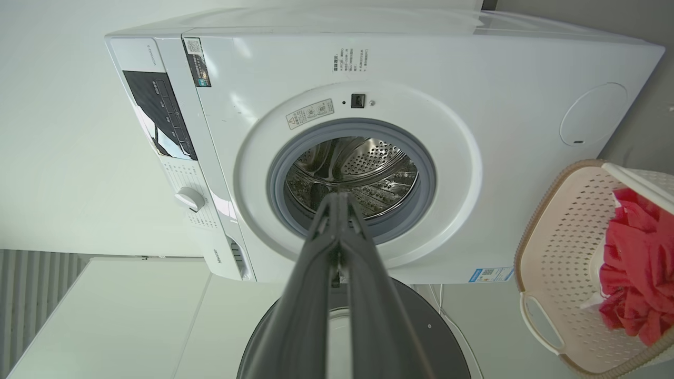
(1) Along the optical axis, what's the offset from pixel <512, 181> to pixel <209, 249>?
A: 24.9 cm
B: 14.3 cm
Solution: B: 14.3 cm
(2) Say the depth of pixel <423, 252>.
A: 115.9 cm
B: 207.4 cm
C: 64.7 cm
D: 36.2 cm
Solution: C: 64.7 cm
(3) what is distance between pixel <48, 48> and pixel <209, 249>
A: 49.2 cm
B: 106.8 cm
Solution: B: 106.8 cm
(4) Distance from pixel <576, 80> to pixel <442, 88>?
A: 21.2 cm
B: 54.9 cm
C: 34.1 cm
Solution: A: 21.2 cm
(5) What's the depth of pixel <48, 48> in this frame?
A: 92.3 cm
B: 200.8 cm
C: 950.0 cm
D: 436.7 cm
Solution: A: 92.3 cm
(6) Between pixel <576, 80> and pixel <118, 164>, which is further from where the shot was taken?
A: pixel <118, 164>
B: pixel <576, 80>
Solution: A: pixel <118, 164>
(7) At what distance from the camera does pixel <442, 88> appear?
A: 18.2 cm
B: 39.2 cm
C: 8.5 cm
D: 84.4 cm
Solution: B: 39.2 cm
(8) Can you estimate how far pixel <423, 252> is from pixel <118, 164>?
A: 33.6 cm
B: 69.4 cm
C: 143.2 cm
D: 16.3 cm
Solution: C: 143.2 cm
